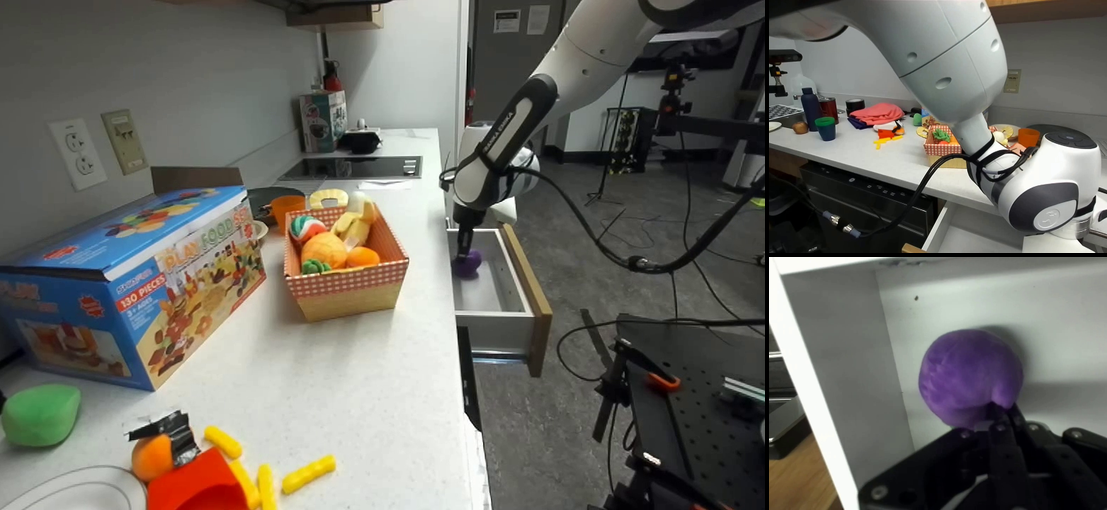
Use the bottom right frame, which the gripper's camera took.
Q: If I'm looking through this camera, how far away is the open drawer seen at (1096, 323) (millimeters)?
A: ~182 mm.
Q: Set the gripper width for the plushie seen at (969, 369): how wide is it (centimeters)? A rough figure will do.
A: ~6 cm.
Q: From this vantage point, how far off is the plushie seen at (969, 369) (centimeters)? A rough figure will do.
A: ~15 cm.
